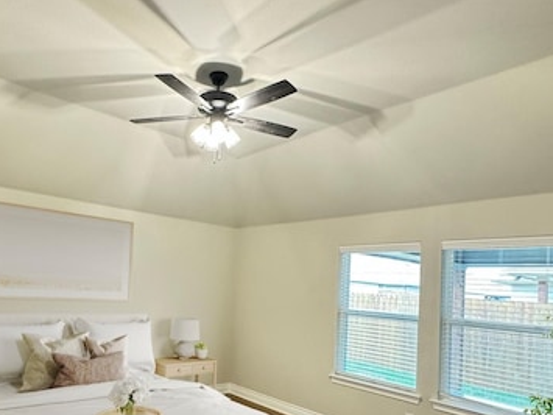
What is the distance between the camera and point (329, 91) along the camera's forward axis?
304cm

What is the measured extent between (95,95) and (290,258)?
286 centimetres

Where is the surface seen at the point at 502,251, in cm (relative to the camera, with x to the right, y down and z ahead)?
(172, 40, 373)

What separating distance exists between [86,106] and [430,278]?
3.25m

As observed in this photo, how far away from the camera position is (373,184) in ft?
13.4

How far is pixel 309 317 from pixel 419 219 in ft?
5.00

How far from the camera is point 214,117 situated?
8.34 ft

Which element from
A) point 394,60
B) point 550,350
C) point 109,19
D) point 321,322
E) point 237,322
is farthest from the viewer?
point 237,322

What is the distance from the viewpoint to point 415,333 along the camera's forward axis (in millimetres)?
4041

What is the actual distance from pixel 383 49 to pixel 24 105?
2463 mm

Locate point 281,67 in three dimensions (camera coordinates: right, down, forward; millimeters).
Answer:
(-12, -806, 2708)

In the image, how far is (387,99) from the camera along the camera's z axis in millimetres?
3193

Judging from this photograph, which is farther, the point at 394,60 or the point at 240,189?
the point at 240,189

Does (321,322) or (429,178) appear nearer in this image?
(429,178)

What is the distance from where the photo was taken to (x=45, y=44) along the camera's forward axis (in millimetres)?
2332

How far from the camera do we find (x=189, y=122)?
3.56 m

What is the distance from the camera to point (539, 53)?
2721 mm

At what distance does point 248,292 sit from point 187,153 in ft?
6.95

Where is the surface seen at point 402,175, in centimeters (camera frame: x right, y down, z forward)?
(99, -22, 387)

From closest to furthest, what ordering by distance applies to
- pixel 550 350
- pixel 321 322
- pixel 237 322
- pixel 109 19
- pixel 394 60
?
pixel 109 19 → pixel 394 60 → pixel 550 350 → pixel 321 322 → pixel 237 322

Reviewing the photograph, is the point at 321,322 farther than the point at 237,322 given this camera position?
No

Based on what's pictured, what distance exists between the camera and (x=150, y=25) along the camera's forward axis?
2235 mm

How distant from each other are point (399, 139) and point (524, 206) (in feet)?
3.44
